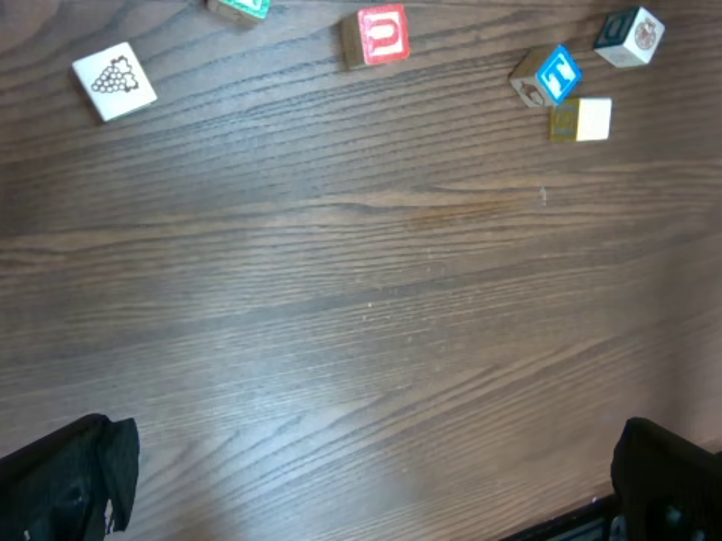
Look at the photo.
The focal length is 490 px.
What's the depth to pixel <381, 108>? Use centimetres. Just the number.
33.4
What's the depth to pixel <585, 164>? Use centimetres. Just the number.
41.1
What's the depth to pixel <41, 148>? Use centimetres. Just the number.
26.8
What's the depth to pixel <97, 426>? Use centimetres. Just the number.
8.7
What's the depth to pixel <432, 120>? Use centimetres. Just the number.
35.0
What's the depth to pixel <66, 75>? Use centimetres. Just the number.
26.3
